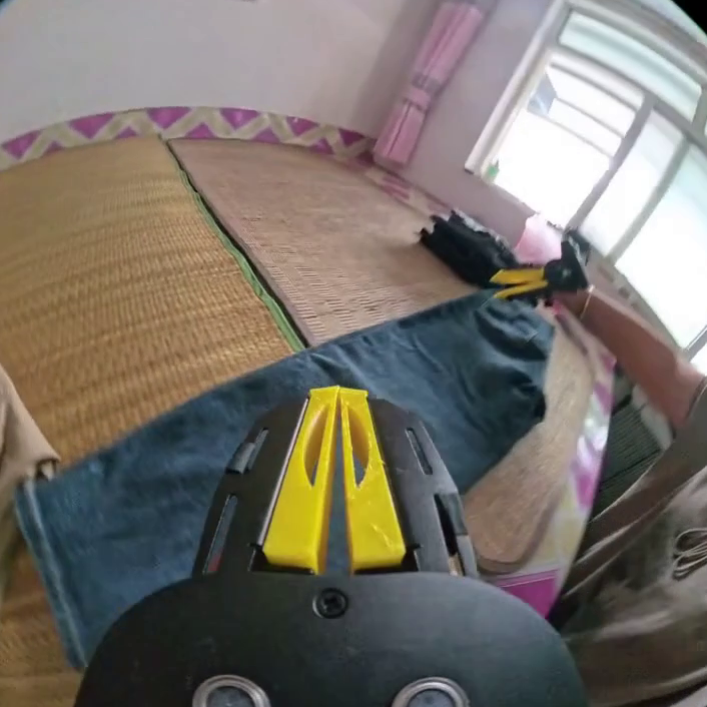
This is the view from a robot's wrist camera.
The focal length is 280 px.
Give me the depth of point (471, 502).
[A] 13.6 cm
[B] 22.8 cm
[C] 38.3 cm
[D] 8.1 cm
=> [C]
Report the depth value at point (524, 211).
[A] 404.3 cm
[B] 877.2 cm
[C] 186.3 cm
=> [C]
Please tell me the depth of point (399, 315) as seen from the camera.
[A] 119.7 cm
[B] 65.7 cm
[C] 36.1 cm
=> [B]
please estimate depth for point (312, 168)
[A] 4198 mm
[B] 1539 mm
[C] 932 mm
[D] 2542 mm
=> [B]
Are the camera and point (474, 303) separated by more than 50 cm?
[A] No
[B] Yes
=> [B]
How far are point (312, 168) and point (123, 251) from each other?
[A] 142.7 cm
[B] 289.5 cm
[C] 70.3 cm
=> [A]
